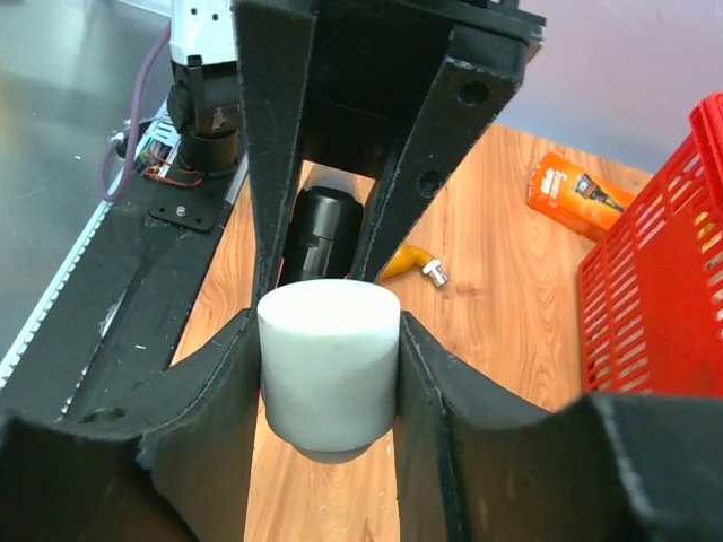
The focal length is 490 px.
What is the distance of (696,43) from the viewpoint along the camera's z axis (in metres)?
0.674

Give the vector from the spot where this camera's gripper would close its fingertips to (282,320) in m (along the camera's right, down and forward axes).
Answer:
(-0.002, -0.005, -0.031)

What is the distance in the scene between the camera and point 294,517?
391mm

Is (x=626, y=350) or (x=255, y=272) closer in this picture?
(x=255, y=272)

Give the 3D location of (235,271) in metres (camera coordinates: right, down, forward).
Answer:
(-0.131, 0.001, 0.495)

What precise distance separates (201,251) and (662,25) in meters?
0.659

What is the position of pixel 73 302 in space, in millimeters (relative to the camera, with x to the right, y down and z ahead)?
(-264, 29, 424)

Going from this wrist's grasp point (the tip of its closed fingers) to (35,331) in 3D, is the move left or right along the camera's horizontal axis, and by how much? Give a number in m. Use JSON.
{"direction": "left", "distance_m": 0.269}

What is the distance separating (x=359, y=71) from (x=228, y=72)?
1.119 ft

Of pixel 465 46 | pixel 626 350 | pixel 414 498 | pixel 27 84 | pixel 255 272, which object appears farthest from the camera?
pixel 27 84

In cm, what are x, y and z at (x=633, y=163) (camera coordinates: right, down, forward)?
(45.1, -18.0, 83.8)

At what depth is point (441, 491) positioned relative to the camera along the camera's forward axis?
3.08 inches

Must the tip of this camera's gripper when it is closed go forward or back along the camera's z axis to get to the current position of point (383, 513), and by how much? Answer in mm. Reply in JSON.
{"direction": "forward", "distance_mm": 264}

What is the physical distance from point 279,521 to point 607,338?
36.3 cm

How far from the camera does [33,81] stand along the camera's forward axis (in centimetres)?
54.7

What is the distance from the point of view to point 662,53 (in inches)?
27.17

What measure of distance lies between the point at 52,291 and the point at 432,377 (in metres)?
0.445

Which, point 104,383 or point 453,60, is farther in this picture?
point 104,383

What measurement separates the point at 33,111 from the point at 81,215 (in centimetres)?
16.4

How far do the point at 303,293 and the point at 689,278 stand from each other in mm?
402

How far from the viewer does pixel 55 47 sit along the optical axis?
0.587m

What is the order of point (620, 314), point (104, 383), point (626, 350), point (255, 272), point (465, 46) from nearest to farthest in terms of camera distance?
point (465, 46), point (255, 272), point (104, 383), point (626, 350), point (620, 314)

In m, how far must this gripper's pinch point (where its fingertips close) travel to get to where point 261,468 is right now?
0.303

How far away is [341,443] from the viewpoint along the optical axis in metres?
0.120

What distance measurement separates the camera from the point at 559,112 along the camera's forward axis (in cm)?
78.0

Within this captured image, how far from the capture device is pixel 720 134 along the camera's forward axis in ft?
1.361

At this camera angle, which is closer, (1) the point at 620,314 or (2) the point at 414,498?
(2) the point at 414,498
